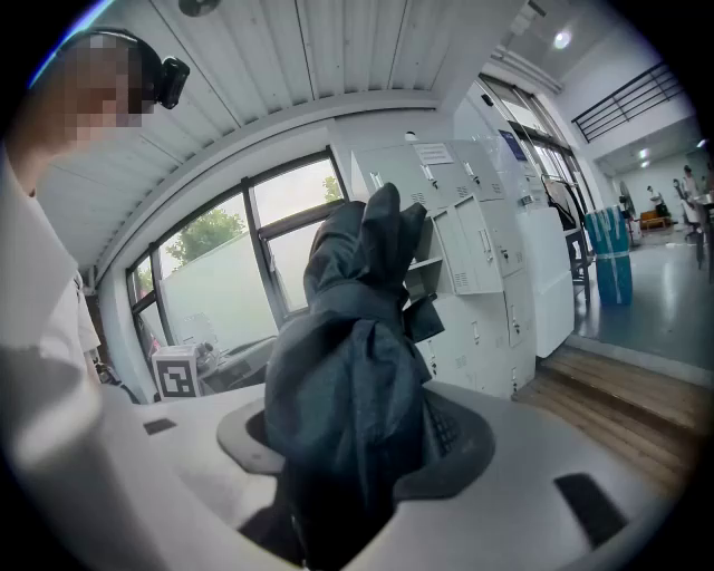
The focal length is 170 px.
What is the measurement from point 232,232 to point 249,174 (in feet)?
2.064

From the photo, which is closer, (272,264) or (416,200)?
(416,200)

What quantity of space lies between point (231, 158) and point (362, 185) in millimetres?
1391

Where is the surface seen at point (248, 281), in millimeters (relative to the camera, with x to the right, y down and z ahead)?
(-1037, -67, 1434)

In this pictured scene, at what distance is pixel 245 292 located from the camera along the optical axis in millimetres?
1437

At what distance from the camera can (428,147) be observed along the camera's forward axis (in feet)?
2.533

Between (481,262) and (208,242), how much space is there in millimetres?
2300

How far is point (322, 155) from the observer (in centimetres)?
148.1

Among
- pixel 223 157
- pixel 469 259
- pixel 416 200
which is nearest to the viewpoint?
pixel 469 259

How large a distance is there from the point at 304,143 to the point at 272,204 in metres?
0.680

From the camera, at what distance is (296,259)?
146.5 centimetres

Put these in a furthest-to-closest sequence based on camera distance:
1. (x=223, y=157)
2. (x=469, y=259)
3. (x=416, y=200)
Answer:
(x=223, y=157) → (x=416, y=200) → (x=469, y=259)

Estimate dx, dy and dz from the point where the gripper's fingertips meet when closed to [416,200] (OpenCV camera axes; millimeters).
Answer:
(306, -504, 670)

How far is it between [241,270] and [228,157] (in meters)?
1.112

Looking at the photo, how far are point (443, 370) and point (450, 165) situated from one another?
1.161 metres

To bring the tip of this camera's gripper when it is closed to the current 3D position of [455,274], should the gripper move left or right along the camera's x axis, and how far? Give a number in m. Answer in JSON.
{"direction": "right", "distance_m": 0.498}

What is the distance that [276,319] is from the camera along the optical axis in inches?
55.46

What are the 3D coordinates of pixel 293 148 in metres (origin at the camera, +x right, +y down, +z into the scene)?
(-0.620, -1.360, 1.305)

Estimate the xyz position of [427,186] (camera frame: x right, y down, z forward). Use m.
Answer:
(0.370, -0.540, 0.777)

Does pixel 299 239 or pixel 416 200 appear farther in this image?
pixel 299 239

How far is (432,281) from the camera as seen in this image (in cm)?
102.7

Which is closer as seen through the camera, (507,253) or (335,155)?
(507,253)

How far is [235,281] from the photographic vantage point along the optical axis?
1.431 m

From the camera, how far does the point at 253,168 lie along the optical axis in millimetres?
1321

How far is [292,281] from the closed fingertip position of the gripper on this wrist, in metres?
1.495

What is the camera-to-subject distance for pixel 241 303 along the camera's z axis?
1440mm

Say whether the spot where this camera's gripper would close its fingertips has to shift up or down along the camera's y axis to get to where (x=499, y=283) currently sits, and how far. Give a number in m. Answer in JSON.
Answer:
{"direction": "up", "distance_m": 0.073}
